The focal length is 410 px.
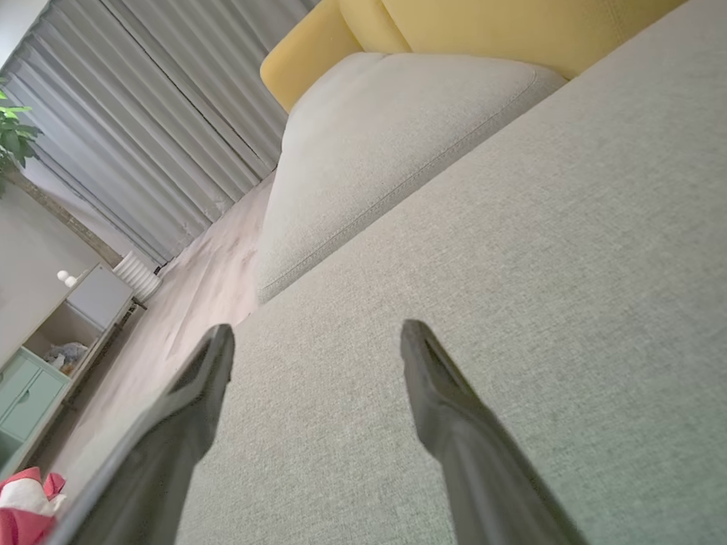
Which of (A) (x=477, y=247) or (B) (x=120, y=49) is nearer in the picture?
(A) (x=477, y=247)

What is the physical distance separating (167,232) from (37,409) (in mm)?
2278

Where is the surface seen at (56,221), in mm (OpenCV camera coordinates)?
(-2545, -439, 3143)

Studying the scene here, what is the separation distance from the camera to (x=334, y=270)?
414 mm

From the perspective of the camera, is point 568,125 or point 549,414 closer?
point 549,414

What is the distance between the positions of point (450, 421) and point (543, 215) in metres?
0.223

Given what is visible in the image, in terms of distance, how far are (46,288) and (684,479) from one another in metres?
3.496

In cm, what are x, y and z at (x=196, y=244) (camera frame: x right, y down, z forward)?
(-150.0, -25.5, 357.2)

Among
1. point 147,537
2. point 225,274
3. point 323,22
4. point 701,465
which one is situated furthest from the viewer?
point 323,22

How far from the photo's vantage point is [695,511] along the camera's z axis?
0.133 m

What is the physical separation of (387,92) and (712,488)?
940mm

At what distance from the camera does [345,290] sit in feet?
1.167

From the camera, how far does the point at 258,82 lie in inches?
135.08

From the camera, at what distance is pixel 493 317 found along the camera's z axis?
0.231m

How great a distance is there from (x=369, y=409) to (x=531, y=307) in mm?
102

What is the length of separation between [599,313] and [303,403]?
17.8 centimetres

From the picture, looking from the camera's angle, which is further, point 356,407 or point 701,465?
point 356,407

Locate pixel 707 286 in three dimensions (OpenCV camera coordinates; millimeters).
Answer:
(138, 6, 179)

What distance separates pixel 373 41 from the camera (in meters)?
1.931

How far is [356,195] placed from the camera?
2.086 ft

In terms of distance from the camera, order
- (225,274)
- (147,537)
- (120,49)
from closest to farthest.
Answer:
(147,537) → (225,274) → (120,49)

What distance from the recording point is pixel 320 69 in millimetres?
2646

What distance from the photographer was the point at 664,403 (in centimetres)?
15.8
